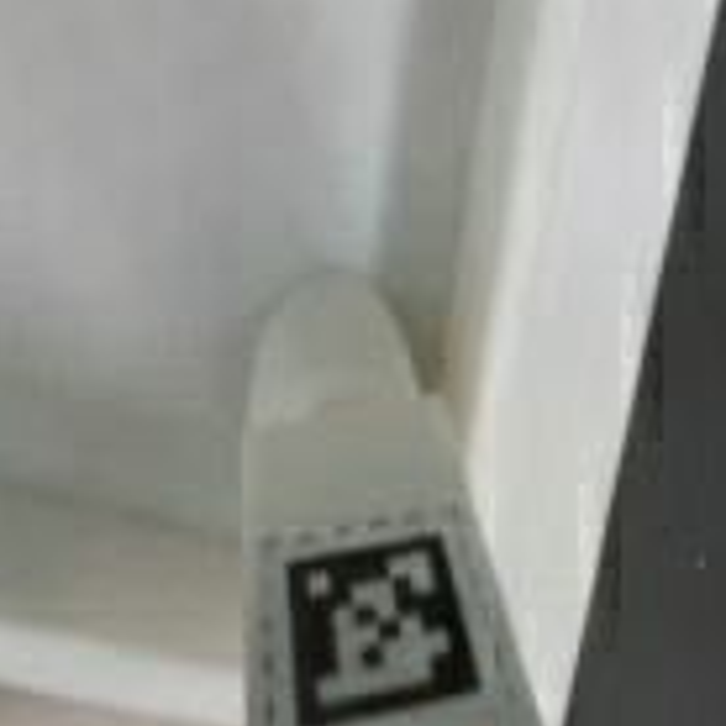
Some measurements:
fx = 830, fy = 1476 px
Prompt: Could you work out the distance between the spot at pixel (234, 197) and the spot at pixel (444, 234)? Measure in inches. Answer in JSON.
Response: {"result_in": 1.5}

Prompt: From this vantage point, how far off is the spot at pixel (549, 297)? Measure in inches. Answer in JSON.
Response: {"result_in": 5.2}

Prompt: Give me the range from the camera to the spot at pixel (202, 618). Measure in inches. Answer in JSON.
Response: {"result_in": 6.0}

Prompt: How far does the camera sit from the spot at pixel (476, 555)? Measure in inches. Answer in JSON.
Response: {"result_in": 4.1}

Prompt: What's the camera depth reading for the spot at pixel (165, 665)? Measure in inches. Answer in JSON.
Response: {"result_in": 5.6}

